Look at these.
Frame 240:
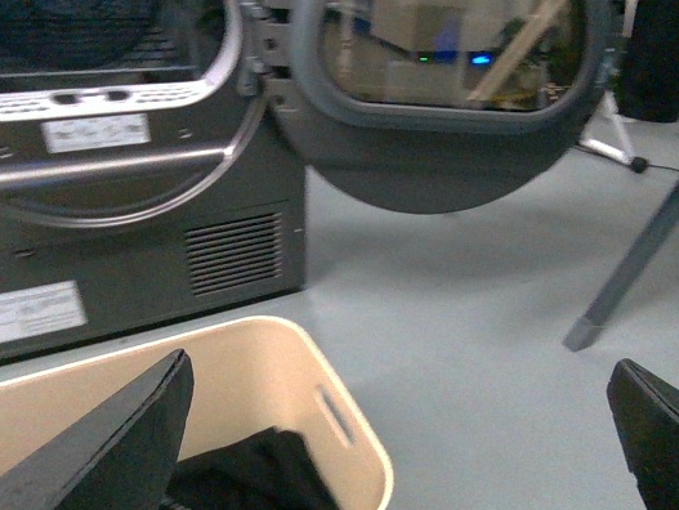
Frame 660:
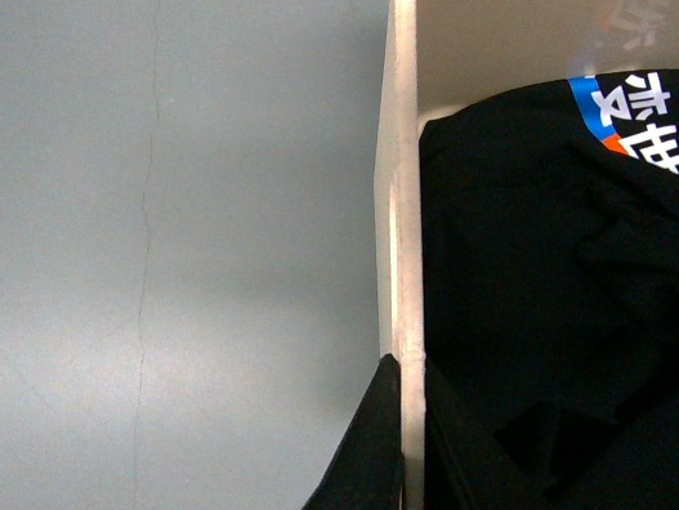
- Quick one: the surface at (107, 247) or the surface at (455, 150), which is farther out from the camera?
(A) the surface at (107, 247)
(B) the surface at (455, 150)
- A
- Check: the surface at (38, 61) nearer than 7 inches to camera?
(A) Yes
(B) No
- B
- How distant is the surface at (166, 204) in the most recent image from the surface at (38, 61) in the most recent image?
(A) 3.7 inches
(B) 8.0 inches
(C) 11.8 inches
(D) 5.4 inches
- D
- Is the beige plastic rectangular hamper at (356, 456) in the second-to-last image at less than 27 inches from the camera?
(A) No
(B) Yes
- B
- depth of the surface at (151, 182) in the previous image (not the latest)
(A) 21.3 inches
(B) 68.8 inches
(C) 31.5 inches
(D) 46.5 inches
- C
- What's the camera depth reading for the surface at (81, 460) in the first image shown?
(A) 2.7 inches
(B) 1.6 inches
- A
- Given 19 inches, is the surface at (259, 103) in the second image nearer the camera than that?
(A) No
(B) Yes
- B
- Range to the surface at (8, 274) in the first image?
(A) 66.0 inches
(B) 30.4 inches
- B
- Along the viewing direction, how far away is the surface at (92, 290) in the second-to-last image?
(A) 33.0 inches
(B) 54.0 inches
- A
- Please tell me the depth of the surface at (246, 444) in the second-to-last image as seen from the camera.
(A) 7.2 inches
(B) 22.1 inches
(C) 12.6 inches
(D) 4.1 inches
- B
